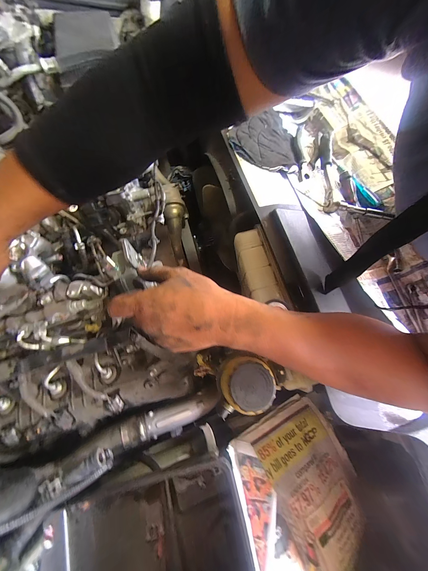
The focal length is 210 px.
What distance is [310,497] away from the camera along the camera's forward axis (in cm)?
38.4

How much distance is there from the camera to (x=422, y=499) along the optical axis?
30.7 centimetres

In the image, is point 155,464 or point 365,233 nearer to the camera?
point 155,464

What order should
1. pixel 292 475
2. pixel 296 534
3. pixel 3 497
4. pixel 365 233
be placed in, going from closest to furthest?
1. pixel 3 497
2. pixel 296 534
3. pixel 292 475
4. pixel 365 233

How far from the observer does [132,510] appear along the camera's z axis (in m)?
0.399

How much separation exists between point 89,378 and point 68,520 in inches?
9.03

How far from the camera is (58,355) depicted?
1.206 feet

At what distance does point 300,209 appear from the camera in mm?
419

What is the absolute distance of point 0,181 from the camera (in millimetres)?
235

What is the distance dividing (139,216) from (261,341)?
43.2cm

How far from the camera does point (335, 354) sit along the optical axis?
0.759 feet

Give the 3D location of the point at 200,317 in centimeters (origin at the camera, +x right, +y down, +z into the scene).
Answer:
(-1.5, 3.4, 22.6)

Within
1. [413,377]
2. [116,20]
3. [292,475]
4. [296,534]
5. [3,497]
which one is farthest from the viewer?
[116,20]

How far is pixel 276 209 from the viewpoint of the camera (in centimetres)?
38.0

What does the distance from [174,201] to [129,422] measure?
0.509 meters

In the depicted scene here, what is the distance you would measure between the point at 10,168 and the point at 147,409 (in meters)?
0.479

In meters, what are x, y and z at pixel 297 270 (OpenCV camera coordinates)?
(0.143, -0.026, 0.354)

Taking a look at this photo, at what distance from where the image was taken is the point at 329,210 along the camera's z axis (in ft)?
1.463

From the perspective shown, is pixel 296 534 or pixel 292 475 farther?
pixel 292 475

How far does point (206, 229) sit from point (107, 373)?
472 millimetres

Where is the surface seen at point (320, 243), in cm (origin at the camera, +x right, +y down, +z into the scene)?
(20.5, -8.2, 39.9)

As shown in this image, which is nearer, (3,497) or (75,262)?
(3,497)

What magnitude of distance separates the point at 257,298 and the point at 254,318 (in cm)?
13.9
